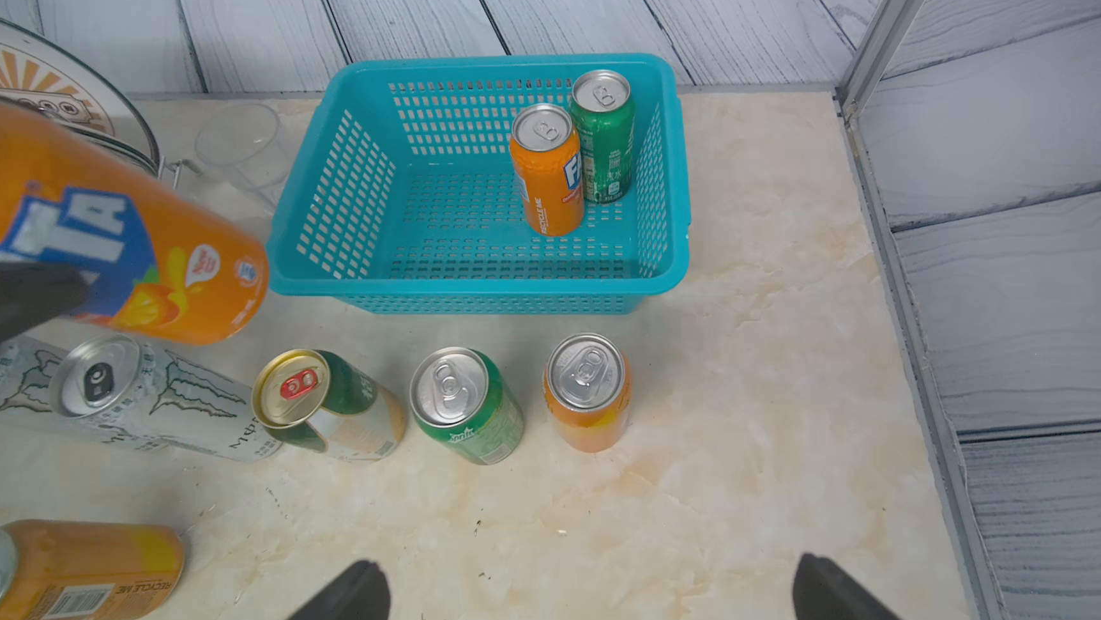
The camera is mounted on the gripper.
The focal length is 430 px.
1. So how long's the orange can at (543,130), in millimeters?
122 mm
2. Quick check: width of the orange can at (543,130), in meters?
0.060 m
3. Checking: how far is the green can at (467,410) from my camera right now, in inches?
11.1 in
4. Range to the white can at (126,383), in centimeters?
26.6 cm
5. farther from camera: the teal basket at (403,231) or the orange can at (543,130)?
The teal basket
